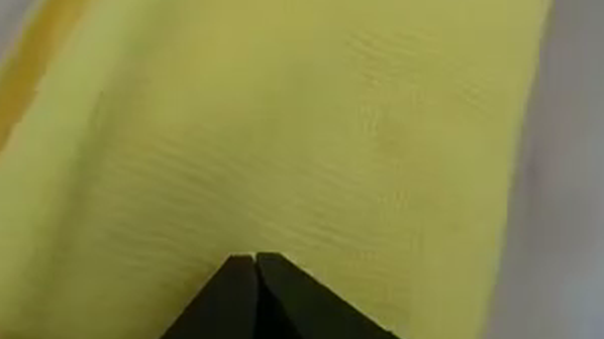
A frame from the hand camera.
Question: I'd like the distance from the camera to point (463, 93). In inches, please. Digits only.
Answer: 5.7

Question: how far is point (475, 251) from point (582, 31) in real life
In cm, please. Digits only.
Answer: 7.5

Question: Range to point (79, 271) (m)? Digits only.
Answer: 0.101

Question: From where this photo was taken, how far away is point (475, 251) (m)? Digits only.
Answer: 0.137

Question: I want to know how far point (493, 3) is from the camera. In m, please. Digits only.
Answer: 0.154

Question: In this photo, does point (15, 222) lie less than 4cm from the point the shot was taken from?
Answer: no

